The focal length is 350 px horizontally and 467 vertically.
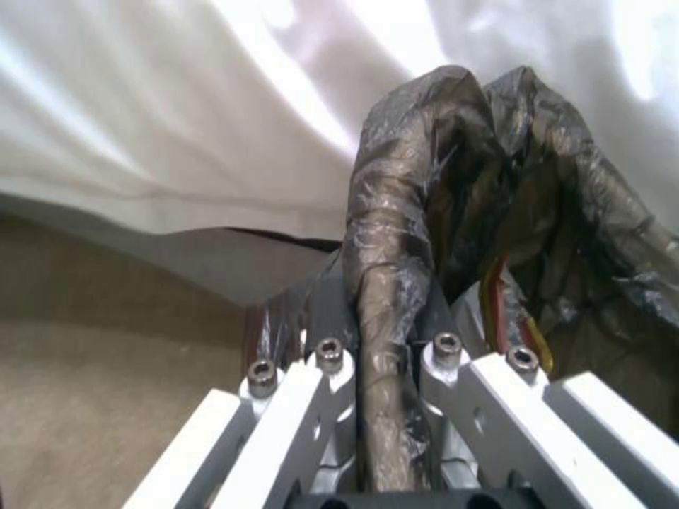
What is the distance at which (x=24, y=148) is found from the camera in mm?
227

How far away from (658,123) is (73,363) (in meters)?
0.650

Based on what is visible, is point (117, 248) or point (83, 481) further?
point (117, 248)

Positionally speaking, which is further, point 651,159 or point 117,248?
point 117,248

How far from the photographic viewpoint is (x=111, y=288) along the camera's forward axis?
1.735 feet

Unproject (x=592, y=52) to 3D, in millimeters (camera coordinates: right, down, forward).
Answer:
(157, -95, 212)

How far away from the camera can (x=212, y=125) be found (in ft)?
0.718

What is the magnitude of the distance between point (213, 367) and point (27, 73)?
380mm

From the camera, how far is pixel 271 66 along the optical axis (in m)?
0.199

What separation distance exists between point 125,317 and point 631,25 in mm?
608

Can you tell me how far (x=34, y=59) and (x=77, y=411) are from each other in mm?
389

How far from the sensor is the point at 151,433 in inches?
17.93

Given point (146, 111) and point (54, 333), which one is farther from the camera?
point (54, 333)

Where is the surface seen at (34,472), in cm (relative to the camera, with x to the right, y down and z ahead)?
(-35.8, 19.1, 40.6)

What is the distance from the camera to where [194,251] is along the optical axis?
507mm

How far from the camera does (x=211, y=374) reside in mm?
509

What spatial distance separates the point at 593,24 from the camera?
206mm
